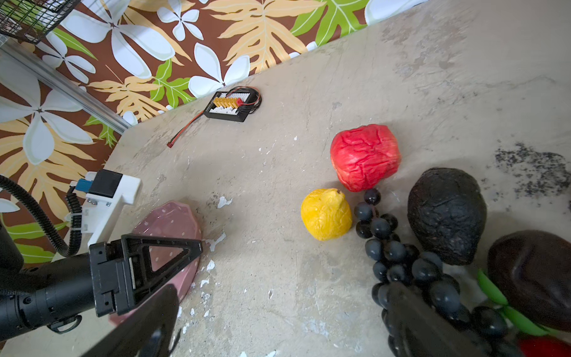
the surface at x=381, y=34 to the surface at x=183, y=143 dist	48.5cm
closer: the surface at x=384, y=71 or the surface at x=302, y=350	The surface at x=302, y=350
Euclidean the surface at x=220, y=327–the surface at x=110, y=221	17.9cm
